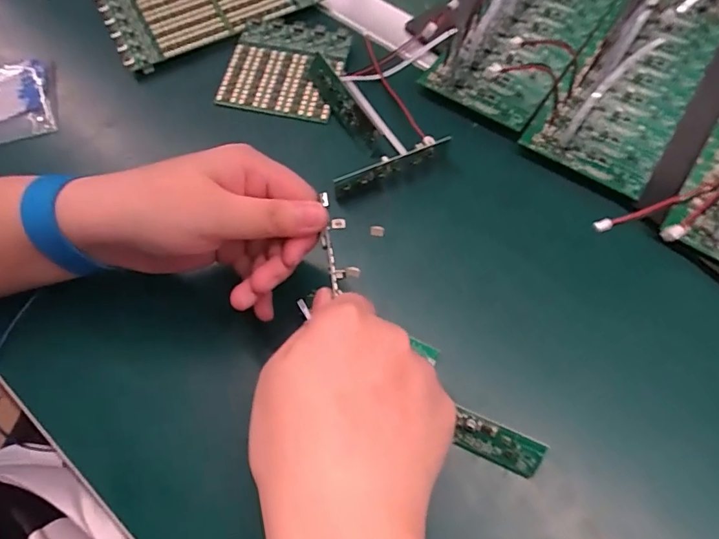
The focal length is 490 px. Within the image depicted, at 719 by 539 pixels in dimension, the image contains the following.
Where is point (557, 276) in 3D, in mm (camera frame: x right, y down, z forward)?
(158, 6, 392)

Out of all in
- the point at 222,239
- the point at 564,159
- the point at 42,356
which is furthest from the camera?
the point at 564,159

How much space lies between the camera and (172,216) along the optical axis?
23.1cm

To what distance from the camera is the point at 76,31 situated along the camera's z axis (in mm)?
447

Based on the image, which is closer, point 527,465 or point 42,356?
point 527,465

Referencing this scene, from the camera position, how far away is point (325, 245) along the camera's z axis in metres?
0.248

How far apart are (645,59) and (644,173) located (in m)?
0.112

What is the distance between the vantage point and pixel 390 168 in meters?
0.327

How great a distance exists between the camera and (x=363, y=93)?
1.256 feet

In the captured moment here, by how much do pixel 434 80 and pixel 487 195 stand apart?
9.5cm

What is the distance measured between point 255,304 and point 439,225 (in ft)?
0.538

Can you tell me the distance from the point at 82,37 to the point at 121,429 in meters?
0.361

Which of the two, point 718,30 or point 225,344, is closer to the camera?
point 225,344

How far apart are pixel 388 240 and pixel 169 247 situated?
0.168 metres

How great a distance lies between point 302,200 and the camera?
244 mm

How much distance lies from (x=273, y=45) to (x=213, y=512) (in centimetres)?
35.0

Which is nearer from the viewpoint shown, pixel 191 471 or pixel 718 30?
pixel 191 471

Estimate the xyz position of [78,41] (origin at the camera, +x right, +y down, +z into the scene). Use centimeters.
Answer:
(-26.5, -21.5, 46.2)

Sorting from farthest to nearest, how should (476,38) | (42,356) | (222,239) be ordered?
(476,38)
(42,356)
(222,239)

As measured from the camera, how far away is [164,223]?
0.231 m

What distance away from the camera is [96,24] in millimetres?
416

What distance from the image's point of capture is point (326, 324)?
204mm

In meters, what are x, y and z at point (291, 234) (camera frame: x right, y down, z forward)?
(-0.034, -0.017, 0.242)
